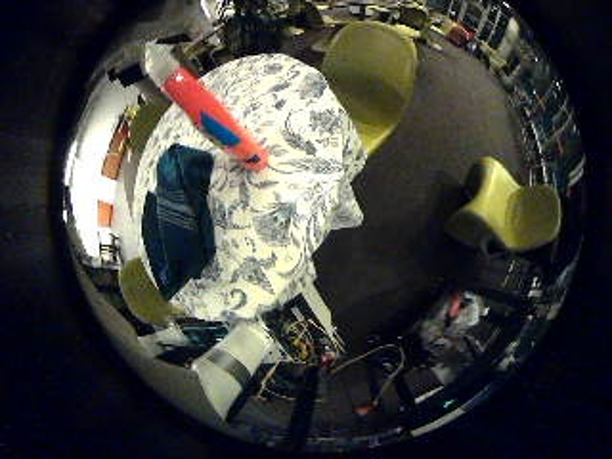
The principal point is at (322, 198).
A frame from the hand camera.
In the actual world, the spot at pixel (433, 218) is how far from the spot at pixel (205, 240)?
~1321 mm
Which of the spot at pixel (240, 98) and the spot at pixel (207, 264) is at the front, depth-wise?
the spot at pixel (207, 264)
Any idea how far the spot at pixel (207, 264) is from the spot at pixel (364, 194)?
~993 mm
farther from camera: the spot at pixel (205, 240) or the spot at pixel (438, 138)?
the spot at pixel (438, 138)
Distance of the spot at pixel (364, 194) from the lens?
~1051 mm
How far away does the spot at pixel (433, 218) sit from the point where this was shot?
~962 mm
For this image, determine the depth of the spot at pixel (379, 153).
~1120 mm
